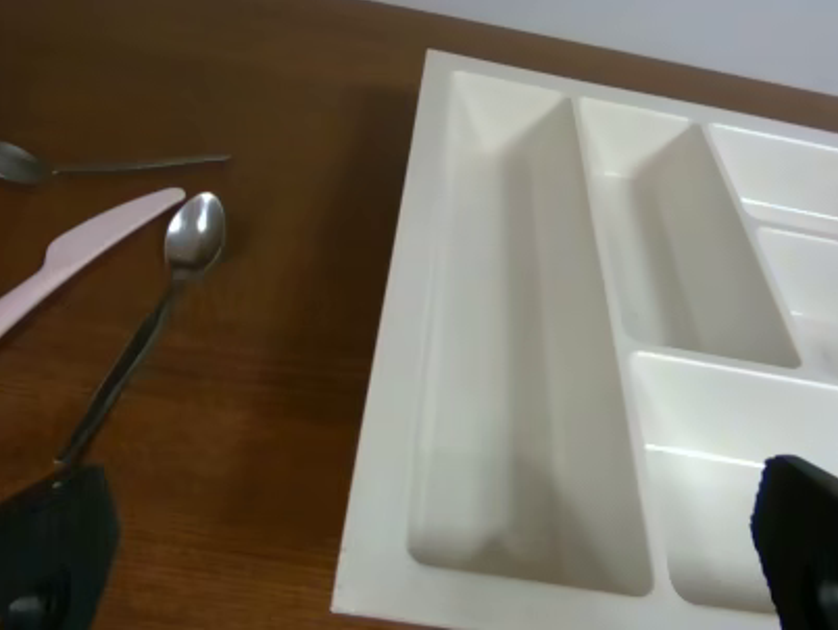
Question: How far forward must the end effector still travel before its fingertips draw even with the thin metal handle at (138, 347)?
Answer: 16.0cm more.

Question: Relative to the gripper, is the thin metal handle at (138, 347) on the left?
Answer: yes

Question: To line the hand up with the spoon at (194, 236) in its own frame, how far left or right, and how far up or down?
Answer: To line the gripper up with the spoon at (194, 236) in its own frame, it should move 11.1cm to the left and 5.5cm down.

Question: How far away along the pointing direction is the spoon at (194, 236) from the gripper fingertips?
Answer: 20.9cm or so.

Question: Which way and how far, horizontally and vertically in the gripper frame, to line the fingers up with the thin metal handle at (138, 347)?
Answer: Move the gripper 12.3cm to the left and 8.2cm down.

